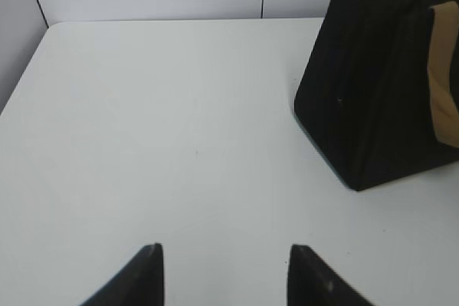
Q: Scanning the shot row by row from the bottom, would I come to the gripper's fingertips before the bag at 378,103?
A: yes
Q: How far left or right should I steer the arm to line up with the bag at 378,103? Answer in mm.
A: right by 138 mm
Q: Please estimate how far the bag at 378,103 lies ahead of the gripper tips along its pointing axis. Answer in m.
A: approximately 0.238 m
